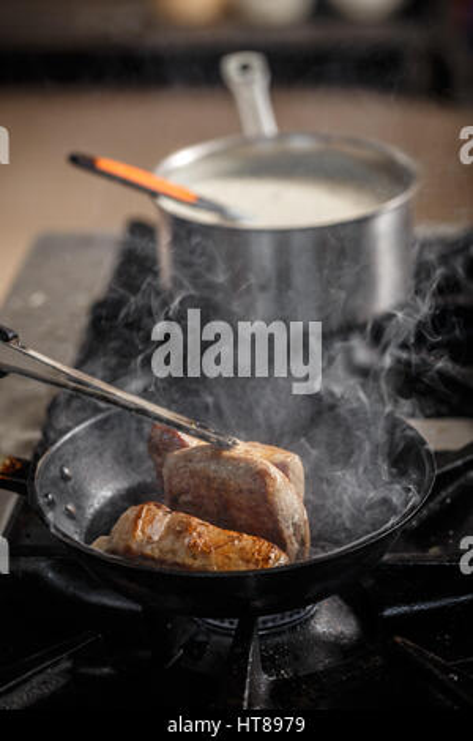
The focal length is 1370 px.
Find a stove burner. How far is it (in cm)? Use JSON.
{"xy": [264, 621], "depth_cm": 93.1}
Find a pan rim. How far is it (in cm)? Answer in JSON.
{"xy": [238, 574], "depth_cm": 83.0}
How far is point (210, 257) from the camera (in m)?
1.122
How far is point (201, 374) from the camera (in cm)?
107.8
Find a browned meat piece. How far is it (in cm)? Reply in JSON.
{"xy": [185, 543], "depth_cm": 87.1}
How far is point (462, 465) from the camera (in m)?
0.993
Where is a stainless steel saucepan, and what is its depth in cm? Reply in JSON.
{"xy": [298, 235], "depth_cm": 109.7}
